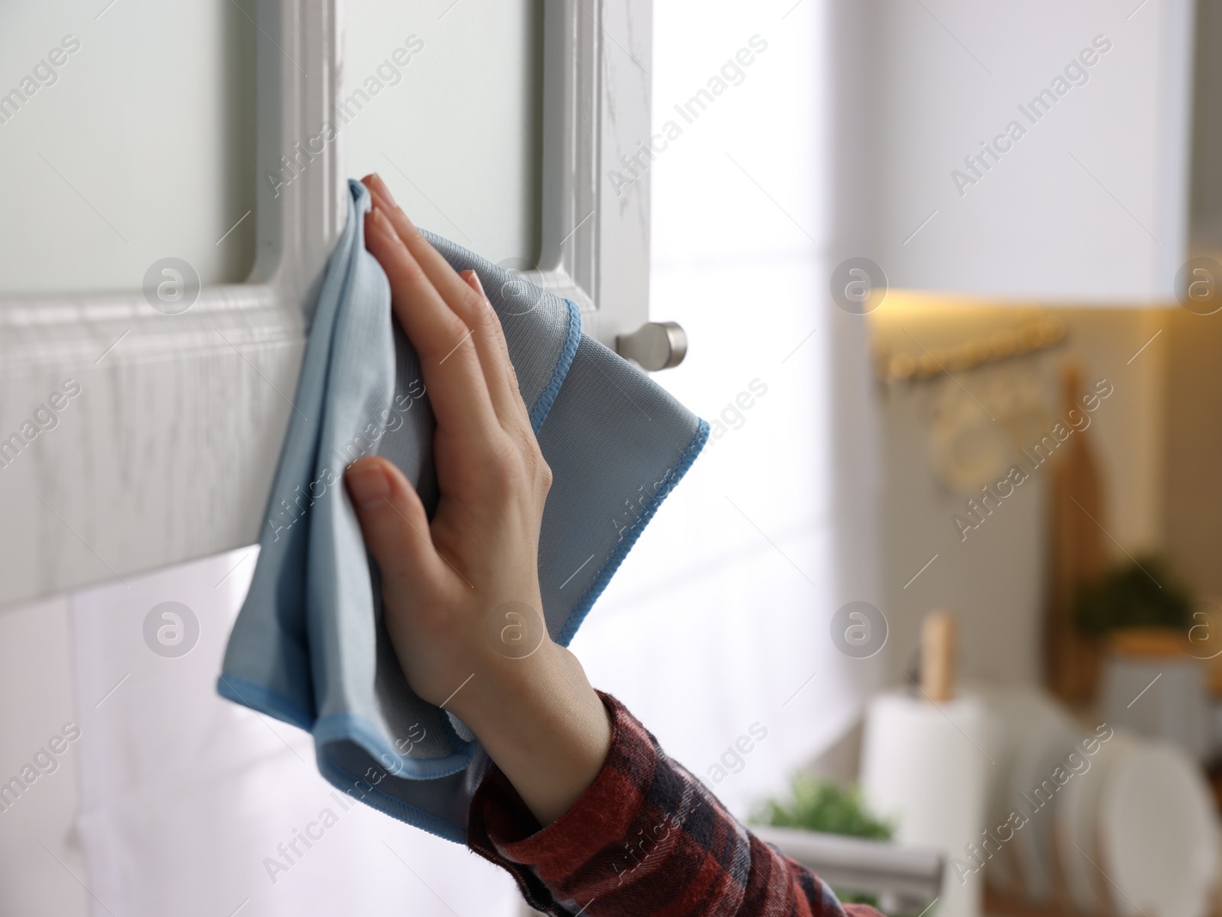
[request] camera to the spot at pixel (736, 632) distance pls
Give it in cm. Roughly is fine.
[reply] 143 centimetres.
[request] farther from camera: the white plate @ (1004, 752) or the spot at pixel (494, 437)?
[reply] The white plate @ (1004, 752).
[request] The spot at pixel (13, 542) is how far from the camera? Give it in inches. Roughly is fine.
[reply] 19 inches.
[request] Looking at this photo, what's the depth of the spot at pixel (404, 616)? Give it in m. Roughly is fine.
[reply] 0.58 metres.
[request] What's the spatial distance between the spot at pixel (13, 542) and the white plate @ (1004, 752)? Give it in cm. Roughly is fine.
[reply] 147 centimetres.
